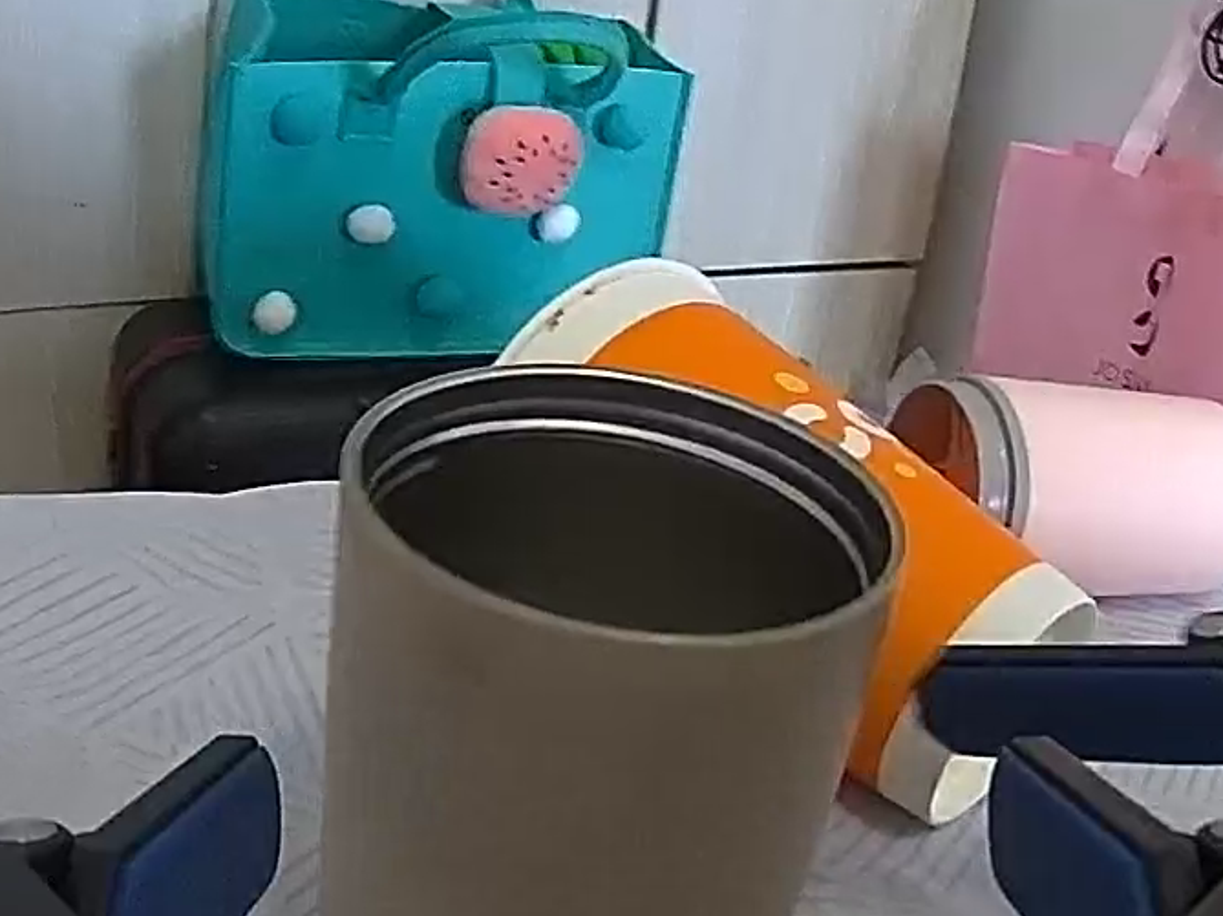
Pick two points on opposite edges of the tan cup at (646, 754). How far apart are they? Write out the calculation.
Physical size ≈ 6.6 cm
Edge pixels: (328, 735), (841, 766)
Size in pixels = sqrt((841 - 328)^2 + (766 - 735)^2) = 514 px
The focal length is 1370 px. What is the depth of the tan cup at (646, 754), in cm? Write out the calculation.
Depth = focal length * physical size / size in pixels = 1370 * 6.6 / 514 = 17.6 cm
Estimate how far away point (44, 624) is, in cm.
28.6
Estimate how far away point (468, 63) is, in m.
0.76
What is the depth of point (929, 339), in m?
1.30
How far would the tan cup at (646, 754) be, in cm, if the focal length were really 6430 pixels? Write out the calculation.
Depth = focal length * physical size / size in pixels = 6430 * 6.6 / 514 = 82.6 cm
